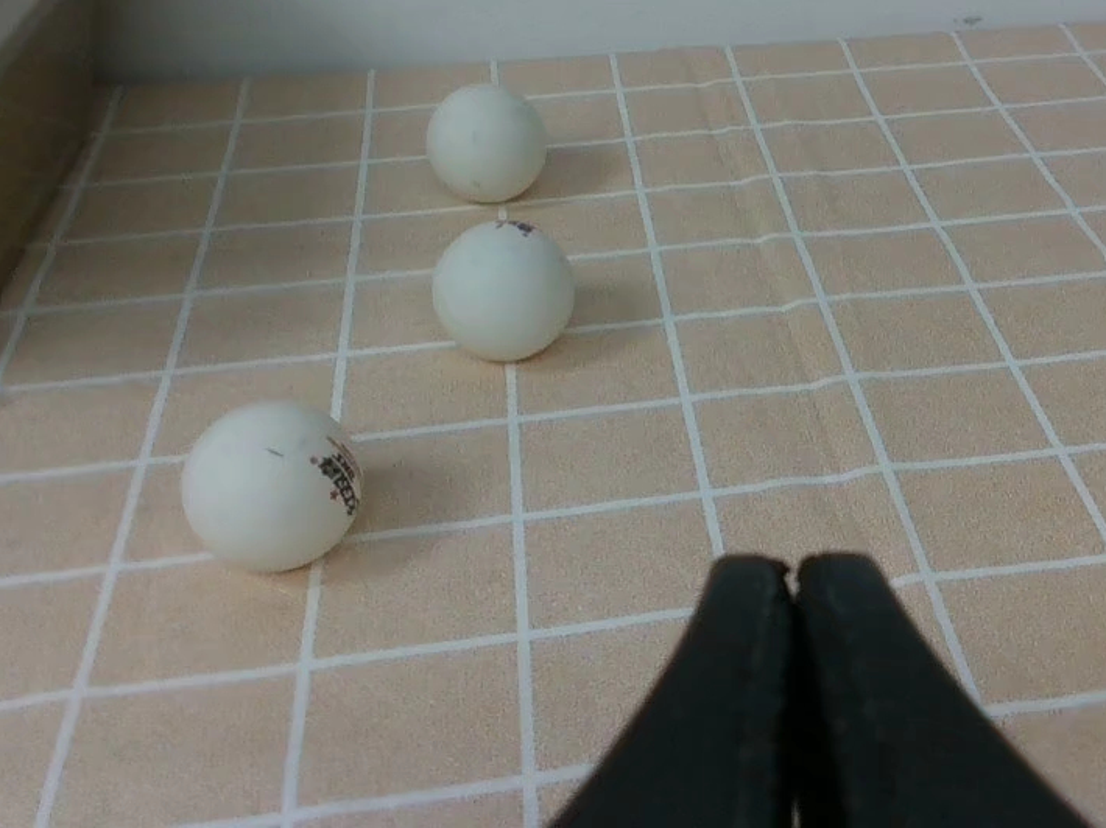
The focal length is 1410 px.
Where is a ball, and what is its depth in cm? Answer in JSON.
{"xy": [270, 472], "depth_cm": 31.6}
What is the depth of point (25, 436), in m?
0.379
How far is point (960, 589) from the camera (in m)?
0.331
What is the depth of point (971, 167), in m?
0.500
